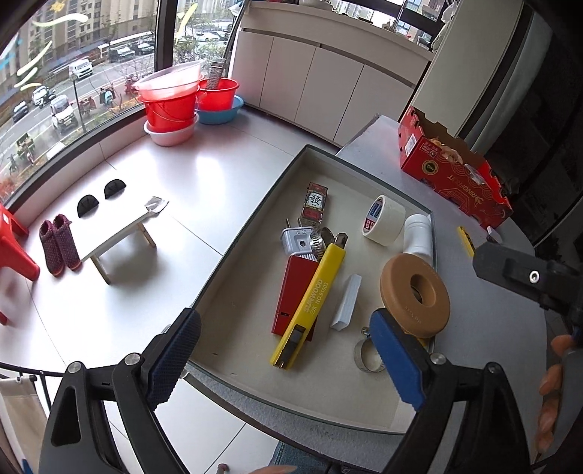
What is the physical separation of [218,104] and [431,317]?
4.798 feet

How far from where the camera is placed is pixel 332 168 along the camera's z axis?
30.6 centimetres

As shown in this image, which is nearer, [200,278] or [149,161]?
[200,278]

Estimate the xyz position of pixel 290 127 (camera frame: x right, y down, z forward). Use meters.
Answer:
(-0.006, -0.745, 1.442)

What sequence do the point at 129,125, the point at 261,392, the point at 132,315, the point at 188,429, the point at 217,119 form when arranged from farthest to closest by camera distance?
the point at 217,119, the point at 129,125, the point at 132,315, the point at 188,429, the point at 261,392

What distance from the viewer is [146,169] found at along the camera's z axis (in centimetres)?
96.2

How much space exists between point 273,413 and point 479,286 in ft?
1.210

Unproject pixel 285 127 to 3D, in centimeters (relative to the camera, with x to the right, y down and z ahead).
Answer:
(-3.4, -74.0, 143.1)

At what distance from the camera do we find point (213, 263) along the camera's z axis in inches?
30.80

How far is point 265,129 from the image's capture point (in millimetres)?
1366

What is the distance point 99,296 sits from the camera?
22.87 inches

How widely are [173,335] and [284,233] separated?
151mm

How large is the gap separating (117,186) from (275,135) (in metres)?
0.997

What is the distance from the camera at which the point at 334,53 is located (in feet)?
3.062

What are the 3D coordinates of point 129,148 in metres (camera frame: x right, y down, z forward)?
(-0.935, -0.533, 1.029)

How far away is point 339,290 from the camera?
0.216m

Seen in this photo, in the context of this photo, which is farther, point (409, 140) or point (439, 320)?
point (409, 140)

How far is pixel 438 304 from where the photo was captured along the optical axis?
174mm

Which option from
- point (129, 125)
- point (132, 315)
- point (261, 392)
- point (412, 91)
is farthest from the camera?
point (129, 125)

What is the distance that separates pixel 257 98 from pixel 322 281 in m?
1.570

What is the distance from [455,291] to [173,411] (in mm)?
752

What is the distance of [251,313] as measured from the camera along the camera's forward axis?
0.183 meters

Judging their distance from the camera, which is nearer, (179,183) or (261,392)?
(261,392)
